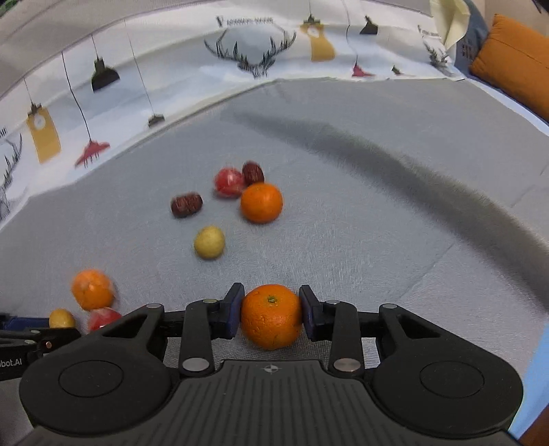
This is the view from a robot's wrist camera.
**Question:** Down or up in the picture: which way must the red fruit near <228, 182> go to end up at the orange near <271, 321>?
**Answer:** down

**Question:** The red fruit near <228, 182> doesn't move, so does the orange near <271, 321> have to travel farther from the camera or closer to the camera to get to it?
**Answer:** farther

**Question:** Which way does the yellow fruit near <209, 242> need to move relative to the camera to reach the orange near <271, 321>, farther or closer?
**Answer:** closer

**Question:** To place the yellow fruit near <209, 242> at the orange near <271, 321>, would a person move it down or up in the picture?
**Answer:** down

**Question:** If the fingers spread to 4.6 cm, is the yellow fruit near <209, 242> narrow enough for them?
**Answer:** yes

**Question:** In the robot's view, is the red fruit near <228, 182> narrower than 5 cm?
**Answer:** yes

